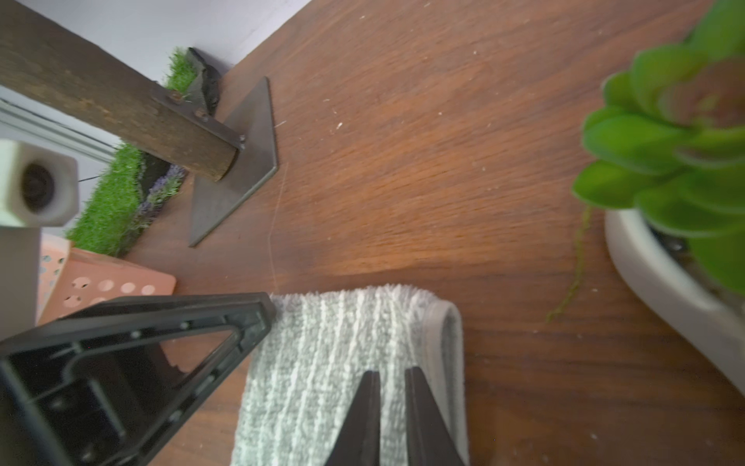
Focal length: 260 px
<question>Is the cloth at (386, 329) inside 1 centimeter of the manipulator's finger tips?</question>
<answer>No.</answer>
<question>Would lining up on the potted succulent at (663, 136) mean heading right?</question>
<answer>Yes.</answer>
